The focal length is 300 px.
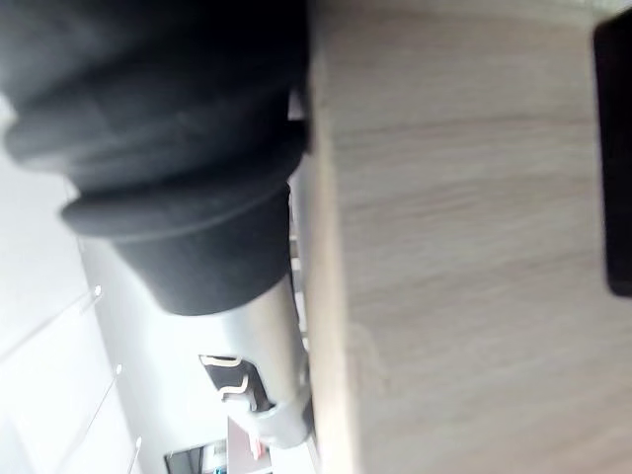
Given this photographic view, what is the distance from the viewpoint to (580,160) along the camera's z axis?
0.045 meters

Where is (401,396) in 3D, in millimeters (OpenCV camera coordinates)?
(14, 23, 46)

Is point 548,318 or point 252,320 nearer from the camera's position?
point 548,318

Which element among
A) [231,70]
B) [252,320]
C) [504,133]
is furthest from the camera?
[252,320]

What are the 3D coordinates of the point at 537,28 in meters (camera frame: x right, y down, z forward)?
(0.048, -0.046, 0.061)

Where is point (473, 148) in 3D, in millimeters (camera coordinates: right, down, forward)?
(25, -15, 45)

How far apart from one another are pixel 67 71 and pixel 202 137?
3.9cm

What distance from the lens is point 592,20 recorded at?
0.062m

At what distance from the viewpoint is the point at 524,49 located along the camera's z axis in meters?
0.061

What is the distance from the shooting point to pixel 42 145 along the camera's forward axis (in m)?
0.082

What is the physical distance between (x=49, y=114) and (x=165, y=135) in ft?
0.099

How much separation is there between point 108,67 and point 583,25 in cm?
10.7

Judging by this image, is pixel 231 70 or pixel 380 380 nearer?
pixel 380 380

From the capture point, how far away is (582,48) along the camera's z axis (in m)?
0.062

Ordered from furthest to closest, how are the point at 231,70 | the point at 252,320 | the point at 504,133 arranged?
the point at 252,320 > the point at 231,70 > the point at 504,133

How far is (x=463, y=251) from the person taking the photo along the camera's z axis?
4.6cm

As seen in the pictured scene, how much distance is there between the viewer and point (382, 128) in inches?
1.88

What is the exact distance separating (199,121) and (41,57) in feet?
0.128

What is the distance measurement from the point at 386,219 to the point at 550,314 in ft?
0.101

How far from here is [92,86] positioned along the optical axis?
0.073m

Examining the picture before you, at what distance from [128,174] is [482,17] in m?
0.095

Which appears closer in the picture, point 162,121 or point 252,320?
point 162,121

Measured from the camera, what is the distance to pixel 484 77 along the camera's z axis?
1.78 inches
